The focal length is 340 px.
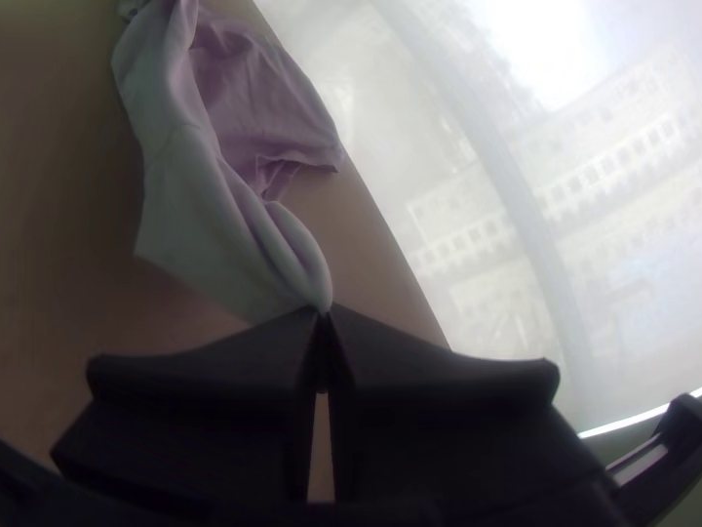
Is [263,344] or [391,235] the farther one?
[391,235]

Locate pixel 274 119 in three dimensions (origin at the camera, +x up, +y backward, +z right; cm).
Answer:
(20.0, -43.0, -10.6)

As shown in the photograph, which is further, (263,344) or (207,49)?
(207,49)

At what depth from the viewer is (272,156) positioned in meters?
0.40

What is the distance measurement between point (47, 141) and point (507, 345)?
2.868 feet

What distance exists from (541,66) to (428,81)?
249 millimetres

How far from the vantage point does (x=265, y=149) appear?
39.4cm

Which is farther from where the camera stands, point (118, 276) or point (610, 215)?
point (610, 215)

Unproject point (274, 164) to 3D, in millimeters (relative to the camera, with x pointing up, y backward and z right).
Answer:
(122, -396, -95)

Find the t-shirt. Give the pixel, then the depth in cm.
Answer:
[199, 215], 11.5 cm

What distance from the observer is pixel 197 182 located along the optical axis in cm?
11.5

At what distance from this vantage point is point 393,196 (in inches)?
29.86

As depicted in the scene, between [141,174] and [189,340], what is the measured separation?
16.5 centimetres

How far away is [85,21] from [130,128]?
202mm

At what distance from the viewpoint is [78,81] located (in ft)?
0.75

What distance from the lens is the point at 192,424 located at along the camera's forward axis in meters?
0.04

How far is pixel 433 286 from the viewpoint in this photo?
771mm

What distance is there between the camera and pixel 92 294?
0.21 metres
